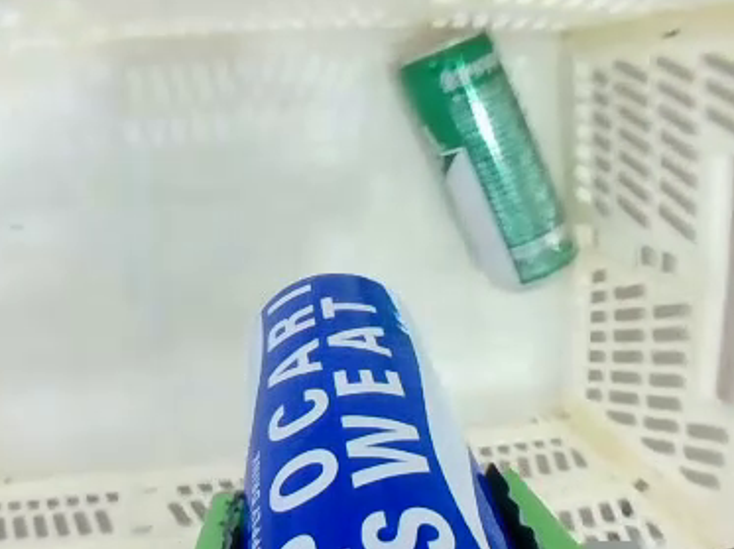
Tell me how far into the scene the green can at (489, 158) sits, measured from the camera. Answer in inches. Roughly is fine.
13
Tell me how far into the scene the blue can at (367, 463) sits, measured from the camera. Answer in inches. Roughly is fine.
5
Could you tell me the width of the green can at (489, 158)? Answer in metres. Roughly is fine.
0.05
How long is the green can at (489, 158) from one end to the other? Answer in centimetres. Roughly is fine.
13
